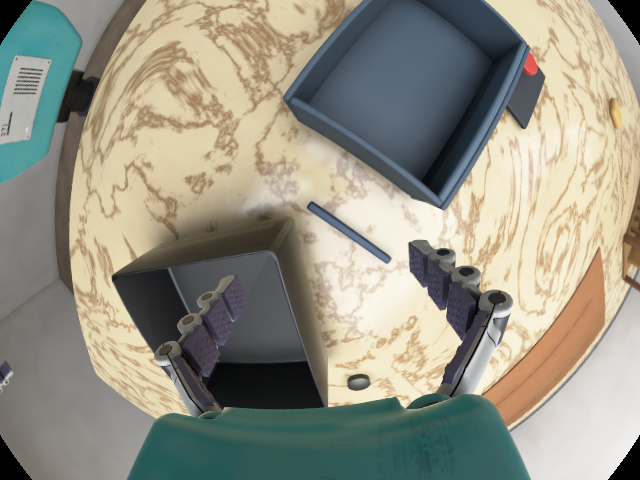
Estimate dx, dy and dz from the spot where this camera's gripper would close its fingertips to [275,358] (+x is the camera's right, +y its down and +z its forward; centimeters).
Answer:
(-10.0, 23.8, 29.6)

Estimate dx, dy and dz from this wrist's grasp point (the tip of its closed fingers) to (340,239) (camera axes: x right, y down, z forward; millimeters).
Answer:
(30, -24, 205)

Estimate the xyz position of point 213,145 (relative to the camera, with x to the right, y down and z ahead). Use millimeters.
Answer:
(-167, -148, 306)

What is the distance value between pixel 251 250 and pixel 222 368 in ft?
1.331

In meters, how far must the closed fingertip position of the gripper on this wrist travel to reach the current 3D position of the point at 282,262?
0.089

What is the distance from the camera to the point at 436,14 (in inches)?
7.54

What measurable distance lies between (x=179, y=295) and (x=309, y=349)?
301 mm

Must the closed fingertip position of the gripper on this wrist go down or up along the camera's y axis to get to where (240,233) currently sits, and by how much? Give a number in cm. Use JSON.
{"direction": "up", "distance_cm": 3.2}

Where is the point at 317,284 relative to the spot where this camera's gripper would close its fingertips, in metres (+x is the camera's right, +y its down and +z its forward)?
(-0.006, 0.053, 0.233)

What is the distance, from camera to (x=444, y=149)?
0.261m

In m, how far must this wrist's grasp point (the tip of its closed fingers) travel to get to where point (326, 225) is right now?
0.203

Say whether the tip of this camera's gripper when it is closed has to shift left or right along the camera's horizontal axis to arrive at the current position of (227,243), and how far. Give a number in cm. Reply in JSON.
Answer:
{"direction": "left", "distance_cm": 11.3}

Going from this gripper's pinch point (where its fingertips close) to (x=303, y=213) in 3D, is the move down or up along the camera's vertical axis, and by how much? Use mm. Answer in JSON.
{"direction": "up", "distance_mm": 63}

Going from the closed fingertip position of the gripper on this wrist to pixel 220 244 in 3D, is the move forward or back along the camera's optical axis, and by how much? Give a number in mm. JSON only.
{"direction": "forward", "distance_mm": 110}

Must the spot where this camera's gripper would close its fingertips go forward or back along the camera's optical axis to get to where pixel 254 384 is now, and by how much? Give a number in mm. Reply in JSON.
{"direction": "forward", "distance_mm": 244}

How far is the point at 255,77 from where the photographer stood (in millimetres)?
270

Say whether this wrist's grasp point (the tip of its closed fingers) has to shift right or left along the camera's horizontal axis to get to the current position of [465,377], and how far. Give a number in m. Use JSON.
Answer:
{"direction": "right", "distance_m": 0.040}

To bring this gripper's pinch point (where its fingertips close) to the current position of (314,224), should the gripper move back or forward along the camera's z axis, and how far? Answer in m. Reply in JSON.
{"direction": "forward", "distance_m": 0.198}

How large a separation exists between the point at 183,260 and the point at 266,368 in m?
0.336

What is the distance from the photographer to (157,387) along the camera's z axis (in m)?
0.563
